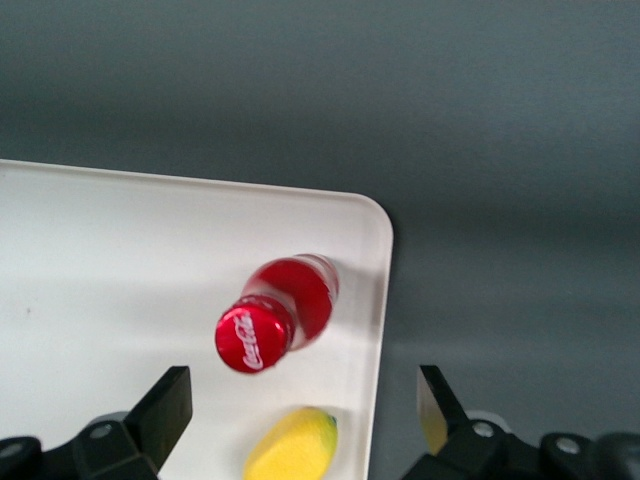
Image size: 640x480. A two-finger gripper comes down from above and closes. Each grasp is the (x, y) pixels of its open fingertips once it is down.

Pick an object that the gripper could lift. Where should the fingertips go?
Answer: [[234, 275], [319, 346]]

